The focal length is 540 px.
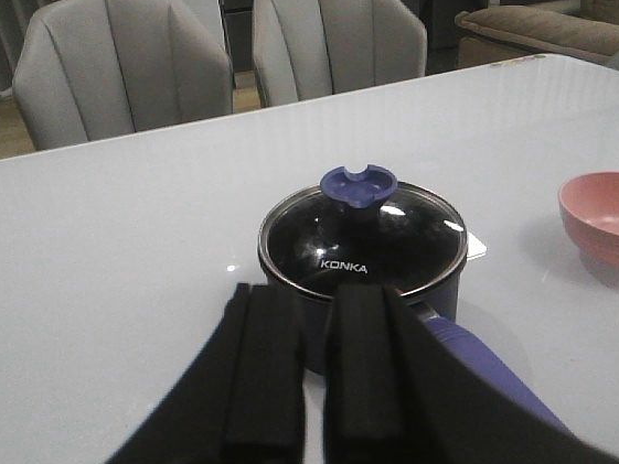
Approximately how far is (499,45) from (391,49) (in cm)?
56.0

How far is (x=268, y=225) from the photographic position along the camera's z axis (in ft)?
1.56

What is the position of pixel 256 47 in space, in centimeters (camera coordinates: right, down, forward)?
(-13.0, -45.1, 130.1)

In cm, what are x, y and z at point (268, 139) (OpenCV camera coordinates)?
(-6.6, -14.9, 86.2)

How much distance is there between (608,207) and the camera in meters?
0.56

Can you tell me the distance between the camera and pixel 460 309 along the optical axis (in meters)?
0.50

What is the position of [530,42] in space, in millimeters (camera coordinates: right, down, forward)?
(688, -592, 1656)

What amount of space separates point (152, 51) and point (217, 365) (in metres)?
1.36

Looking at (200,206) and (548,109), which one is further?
(548,109)

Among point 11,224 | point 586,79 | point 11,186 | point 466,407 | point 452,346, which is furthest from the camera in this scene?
point 586,79

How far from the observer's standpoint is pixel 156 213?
68.6 cm

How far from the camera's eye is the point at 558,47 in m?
1.57

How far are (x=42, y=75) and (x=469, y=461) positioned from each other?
1346 mm

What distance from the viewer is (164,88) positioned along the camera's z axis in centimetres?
134.7

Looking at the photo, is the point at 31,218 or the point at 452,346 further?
the point at 31,218

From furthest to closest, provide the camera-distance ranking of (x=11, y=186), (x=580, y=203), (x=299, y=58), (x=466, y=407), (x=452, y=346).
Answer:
(x=299, y=58) → (x=11, y=186) → (x=580, y=203) → (x=452, y=346) → (x=466, y=407)

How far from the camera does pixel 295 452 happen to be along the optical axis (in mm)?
77

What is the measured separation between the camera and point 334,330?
10.4 cm

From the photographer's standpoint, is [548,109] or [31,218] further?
[548,109]

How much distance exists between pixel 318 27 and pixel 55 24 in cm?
64.0

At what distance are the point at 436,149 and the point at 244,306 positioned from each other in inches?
28.56

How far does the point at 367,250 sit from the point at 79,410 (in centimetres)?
25.5

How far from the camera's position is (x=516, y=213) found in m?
0.62
